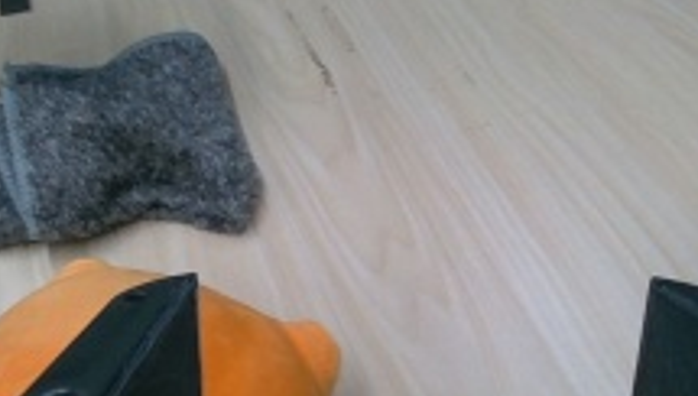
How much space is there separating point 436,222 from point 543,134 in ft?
0.31

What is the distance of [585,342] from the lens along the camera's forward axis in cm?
30.7

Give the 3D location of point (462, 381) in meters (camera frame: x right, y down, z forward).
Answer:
(0.048, 0.078, 0.294)

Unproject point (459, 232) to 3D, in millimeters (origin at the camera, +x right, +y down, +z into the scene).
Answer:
(56, 18, 355)

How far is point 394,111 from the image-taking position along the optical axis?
422 millimetres

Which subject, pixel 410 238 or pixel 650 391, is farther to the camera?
pixel 410 238

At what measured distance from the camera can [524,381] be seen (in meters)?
0.29

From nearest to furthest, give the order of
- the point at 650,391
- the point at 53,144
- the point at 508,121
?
1. the point at 650,391
2. the point at 53,144
3. the point at 508,121

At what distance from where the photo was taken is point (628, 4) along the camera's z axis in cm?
49.8

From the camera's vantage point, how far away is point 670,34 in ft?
1.55

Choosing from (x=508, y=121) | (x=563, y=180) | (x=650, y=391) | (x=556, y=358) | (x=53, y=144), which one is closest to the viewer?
(x=650, y=391)

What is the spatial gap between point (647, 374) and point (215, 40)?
0.42 meters

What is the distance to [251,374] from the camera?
0.21 meters

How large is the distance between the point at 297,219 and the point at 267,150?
0.182ft

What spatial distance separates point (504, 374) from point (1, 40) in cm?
39.8

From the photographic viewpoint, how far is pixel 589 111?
0.42m

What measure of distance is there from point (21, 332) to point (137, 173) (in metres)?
0.16

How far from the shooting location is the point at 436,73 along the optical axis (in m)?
0.45

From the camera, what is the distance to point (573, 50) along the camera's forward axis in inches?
18.15

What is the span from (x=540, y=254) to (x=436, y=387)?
0.09 m

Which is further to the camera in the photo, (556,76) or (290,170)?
(556,76)

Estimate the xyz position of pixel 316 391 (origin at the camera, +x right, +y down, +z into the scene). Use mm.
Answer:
(-10, 63, 224)

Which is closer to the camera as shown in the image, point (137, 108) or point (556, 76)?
point (137, 108)
